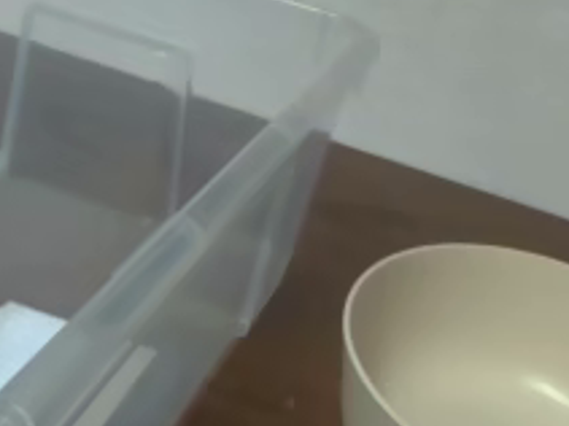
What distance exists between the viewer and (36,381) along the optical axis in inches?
6.54

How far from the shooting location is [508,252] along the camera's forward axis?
395mm

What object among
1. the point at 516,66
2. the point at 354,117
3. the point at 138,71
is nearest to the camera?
the point at 138,71

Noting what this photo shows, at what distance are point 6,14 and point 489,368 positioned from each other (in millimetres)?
303

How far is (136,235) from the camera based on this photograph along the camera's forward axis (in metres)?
0.46

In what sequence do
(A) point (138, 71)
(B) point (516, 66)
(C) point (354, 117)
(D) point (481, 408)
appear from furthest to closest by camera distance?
(C) point (354, 117)
(B) point (516, 66)
(A) point (138, 71)
(D) point (481, 408)

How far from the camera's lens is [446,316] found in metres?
0.40

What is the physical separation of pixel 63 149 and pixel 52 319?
128 millimetres

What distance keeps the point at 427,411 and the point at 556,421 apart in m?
0.06

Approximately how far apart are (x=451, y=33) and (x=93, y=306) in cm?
43.7

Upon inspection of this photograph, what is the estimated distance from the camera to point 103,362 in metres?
0.18

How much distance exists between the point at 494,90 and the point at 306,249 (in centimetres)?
18.6

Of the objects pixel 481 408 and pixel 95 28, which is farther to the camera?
pixel 95 28

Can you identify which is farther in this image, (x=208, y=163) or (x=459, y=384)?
(x=208, y=163)

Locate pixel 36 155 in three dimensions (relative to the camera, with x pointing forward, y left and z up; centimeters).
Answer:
(49.3, 13.3, 3.1)

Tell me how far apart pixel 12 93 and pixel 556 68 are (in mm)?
332

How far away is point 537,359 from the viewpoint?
403 millimetres

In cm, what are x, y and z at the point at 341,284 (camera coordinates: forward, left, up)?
(46.9, -3.1, -3.9)

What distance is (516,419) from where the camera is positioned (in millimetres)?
392

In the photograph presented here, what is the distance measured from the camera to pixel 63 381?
0.559 ft

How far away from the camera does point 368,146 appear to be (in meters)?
0.63

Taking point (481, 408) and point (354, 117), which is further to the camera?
point (354, 117)

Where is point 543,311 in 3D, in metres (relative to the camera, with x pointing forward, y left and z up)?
(0.398, -0.122, -0.046)
